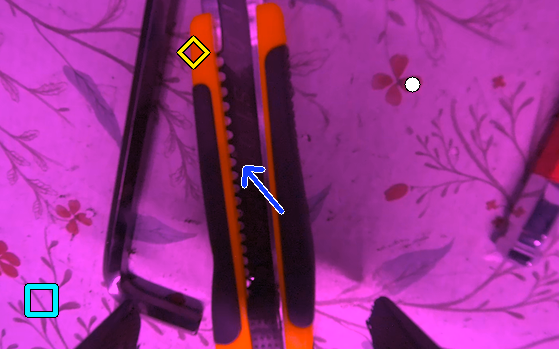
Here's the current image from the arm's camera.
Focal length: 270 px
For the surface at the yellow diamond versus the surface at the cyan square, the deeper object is the surface at the cyan square.
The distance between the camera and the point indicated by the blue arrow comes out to 3.4 inches.
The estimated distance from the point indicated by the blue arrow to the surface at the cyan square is 4.8 inches.
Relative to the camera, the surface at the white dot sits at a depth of 3.5 inches.
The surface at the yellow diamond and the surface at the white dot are 2.8 inches apart.
